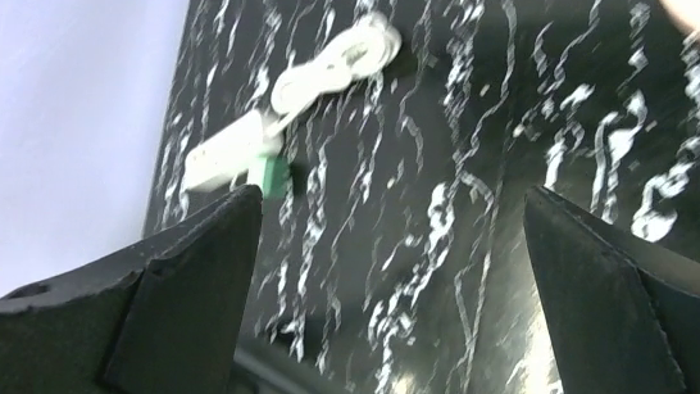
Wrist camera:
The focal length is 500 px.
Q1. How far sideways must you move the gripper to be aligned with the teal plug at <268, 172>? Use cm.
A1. left: 14.1 cm

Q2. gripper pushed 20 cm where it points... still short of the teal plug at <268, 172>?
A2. yes

